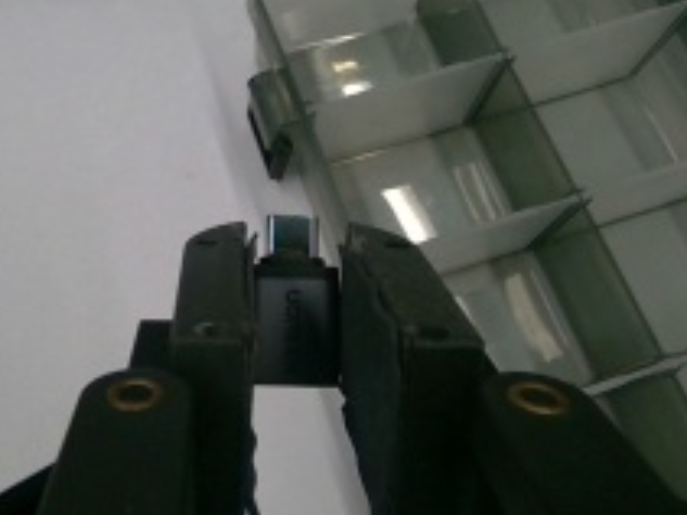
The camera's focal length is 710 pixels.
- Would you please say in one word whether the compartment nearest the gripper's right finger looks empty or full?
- Empty
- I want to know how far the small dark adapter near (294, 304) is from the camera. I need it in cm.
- Estimated at 9.9 centimetres.
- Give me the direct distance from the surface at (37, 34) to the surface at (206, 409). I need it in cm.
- Just about 22.7 centimetres.
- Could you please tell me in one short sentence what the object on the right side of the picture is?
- It is a clear plastic organizer box with dividers.
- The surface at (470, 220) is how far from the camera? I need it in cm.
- It's roughly 24.5 centimetres from the lens.
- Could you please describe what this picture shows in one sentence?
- A dark two-fingered gripper holds a small black adapter with a metal connector above a white surface, beside a clear plastic box divided into compartments.
